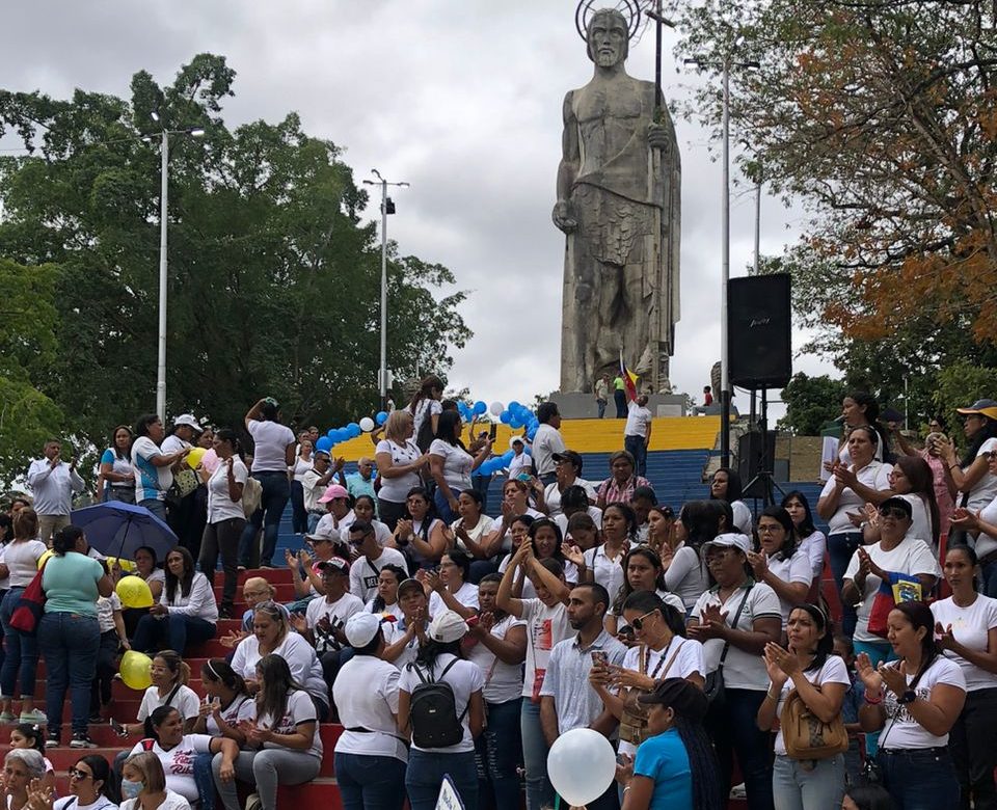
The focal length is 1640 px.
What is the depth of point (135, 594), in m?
13.070
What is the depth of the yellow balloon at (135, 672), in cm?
1268.0
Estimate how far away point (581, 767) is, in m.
6.844
